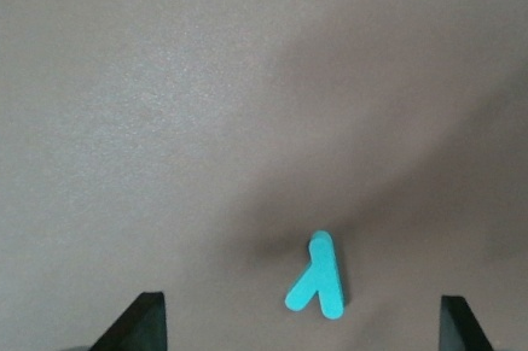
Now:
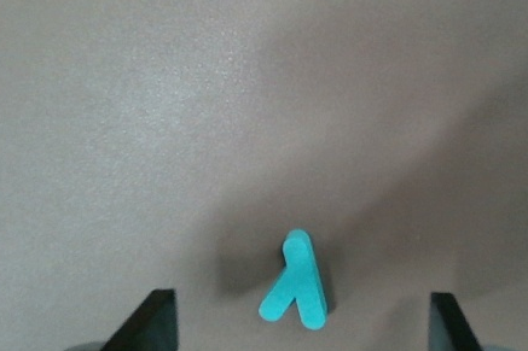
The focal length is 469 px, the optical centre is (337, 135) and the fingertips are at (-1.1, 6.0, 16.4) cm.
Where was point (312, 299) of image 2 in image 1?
[332, 292]
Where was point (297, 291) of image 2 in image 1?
[320, 285]
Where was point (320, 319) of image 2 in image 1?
[339, 309]
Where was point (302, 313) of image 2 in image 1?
[323, 304]
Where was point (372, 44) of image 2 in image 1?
[382, 51]
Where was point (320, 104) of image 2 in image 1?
[332, 108]
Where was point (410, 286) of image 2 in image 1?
[419, 278]
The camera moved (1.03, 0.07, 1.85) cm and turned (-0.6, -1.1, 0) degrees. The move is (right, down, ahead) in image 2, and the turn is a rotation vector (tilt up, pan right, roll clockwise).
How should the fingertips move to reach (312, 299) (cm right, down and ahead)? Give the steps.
Match in image 1: (332, 292)
Lens distortion: small
Corrected for the turn = (332, 292) rotated by (0.6, 1.1, 0) degrees = (341, 287)
Disparity in x = 341 - 312 = 29 px
Pixels from centre = 341 - 337 = 4 px
Depth = (focal length · move right - pixels from centre · move ahead) / disparity = (469 · 1.03 - 4 · 1.85) / 29 = (483.07 - 7.4) / 29 = 475.67 / 29 = 16.4 cm
Right of the camera = (x - centre x) · depth / focal length = (312 - 337) · 16.4 / 469 = -0.9 cm
Down from the camera = (y - centre y) · depth / focal length = (299 - 135) · 16.4 / 469 = 5.7 cm
From the fingertips = (right, down, depth) - fingertips = (-0.9, 5.7, 16.4) - (-1.1, 6.0, 16.4) = (0.2, -0.3, 0.0) cm
Between the fingers? yes
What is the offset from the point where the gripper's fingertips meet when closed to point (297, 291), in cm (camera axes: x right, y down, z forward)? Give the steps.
Match in image 1: (320, 285)
Lens distortion: small
Corrected for the turn = (320, 285) rotated by (0.6, 1.1, 0) degrees = (329, 280)
Disparity in x = 329 - 297 = 32 px
Pixels from centre = 329 - 337 = -8 px
Depth = (focal length · move right - pixels from centre · move ahead) / disparity = (469 · 1.03 - (-8) · 1.85) / 32 = (483.07 - (-14.8)) / 32 = 497.87 / 32 = 15.6 cm
Right of the camera = (x - centre x) · depth / focal length = (297 - 337) · 15.6 / 469 = -1.3 cm
Down from the camera = (y - centre y) · depth / focal length = (291 - 135) · 15.6 / 469 = 5.2 cm
From the fingertips = (right, down, depth) - fingertips = (-1.3, 5.2, 15.6) - (-1.1, 6.0, 16.4) = (-0.2, -0.8, -0.8) cm
Between the fingers? yes
